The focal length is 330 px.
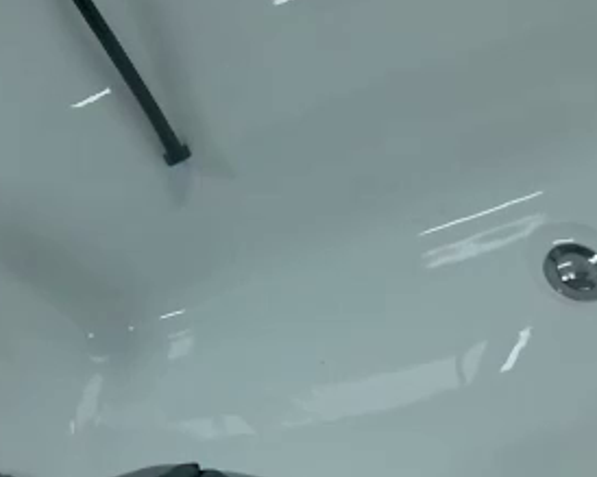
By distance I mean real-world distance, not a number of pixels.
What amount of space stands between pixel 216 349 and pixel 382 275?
6.99 inches

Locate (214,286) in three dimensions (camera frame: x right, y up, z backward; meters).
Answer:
(-0.089, -0.050, -0.344)

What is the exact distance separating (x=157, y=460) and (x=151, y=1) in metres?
0.412

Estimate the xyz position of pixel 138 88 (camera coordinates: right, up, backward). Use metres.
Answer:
(-0.127, 0.133, -0.254)

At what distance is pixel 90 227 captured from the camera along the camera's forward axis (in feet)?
1.013

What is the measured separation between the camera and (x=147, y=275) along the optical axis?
338 millimetres

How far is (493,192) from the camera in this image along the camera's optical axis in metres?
0.333

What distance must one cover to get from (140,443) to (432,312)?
0.992 ft

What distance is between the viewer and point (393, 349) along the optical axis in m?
0.273

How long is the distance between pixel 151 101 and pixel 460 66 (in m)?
0.271

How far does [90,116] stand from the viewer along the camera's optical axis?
10.53 inches

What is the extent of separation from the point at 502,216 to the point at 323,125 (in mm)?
193

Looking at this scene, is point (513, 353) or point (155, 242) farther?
point (155, 242)

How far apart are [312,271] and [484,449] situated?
0.213m

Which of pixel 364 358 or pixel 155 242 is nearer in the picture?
pixel 364 358

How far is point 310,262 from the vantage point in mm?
339

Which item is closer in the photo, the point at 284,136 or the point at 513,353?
the point at 513,353

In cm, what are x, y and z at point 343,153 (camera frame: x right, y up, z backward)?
(4.2, 7.8, -31.6)

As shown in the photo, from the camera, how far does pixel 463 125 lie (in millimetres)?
314

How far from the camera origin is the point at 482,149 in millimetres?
324

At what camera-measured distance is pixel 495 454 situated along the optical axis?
0.627ft
